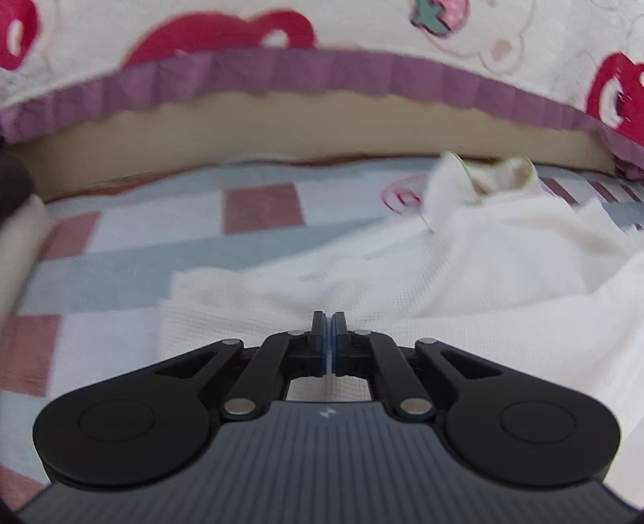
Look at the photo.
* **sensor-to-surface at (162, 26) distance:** 18.8 cm
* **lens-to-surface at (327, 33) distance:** 22.9 cm
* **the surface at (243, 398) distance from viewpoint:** 6.4 cm
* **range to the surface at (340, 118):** 29.8 cm
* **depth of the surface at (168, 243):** 22.2 cm
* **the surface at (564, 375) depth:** 13.1 cm
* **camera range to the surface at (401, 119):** 30.6 cm
